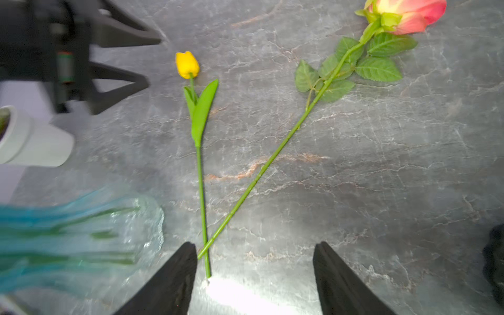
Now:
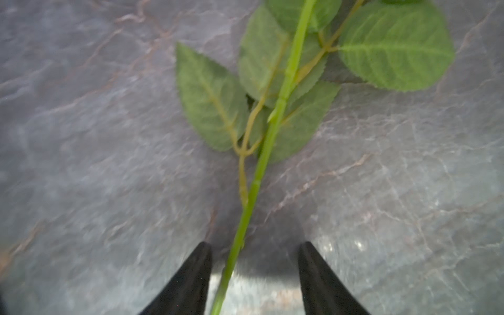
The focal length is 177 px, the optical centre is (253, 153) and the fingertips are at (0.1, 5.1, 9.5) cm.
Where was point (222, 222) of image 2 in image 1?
[293, 119]
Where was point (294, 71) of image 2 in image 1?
[338, 72]
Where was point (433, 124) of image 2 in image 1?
[396, 106]
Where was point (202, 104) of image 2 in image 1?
[301, 79]
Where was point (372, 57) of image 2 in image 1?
[364, 70]
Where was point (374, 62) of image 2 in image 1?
[365, 71]
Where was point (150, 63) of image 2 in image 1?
[288, 65]
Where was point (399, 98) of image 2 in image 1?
[382, 93]
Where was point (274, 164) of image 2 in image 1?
[321, 104]
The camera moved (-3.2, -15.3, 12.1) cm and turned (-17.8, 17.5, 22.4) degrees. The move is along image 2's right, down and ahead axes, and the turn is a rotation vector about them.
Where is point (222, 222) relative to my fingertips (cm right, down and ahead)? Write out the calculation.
Same point in image 1: (293, 119)
Lens distortion: small
Corrected for the turn = (293, 119) rotated by (17.8, -17.5, -22.4) degrees = (211, 54)
Parallax in y = 54 - 222 = -168 px
Pixels from centre = 54 - 153 = -99 px
Depth = (focal length * move down - pixels from centre * move ahead) / parallax = (177 * (-15.3) - (-99) * 12.1) / (-168) = (-2708.1 - (-1197.9)) / (-168) = -1510.2 / (-168) = 9.0 cm
Right of the camera: about -1.6 cm
Down from the camera: about 3.3 cm
Offset = (right, down, depth) - fingertips = (-1.6, 3.3, 9.0) - (0.1, 5.1, 9.5) = (-1.7, -1.8, -0.5) cm
If I closed now, would that point be between the fingertips? no
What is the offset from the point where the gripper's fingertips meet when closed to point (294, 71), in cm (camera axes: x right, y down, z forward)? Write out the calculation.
Same point in image 1: (338, 72)
Lens distortion: small, but non-square pixels can throw off triangulation
Estimated depth: about 8.2 cm
Right of the camera: about 1.9 cm
Down from the camera: about -3.5 cm
Offset = (right, down, depth) - fingertips = (1.9, -3.5, 8.2) - (0.1, 5.1, 9.5) = (1.8, -8.6, -1.3) cm
If I closed now, would that point be between the fingertips? no
